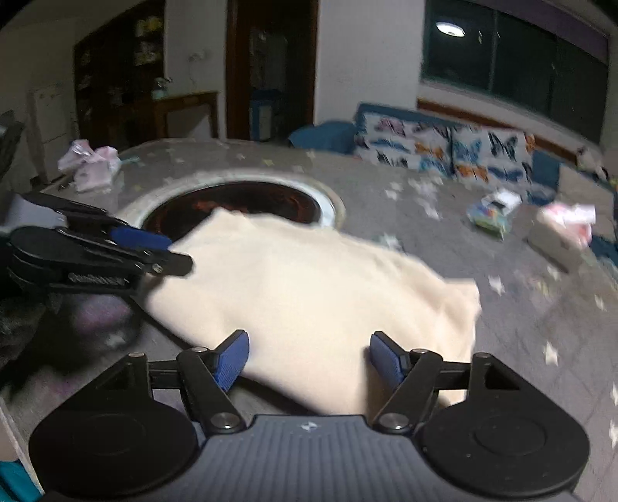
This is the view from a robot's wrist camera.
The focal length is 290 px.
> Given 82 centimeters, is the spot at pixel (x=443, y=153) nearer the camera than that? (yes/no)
No
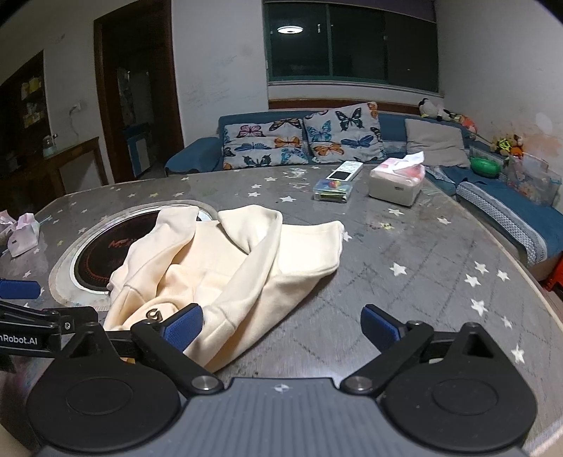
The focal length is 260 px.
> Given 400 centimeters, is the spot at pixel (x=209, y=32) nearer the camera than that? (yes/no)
Yes
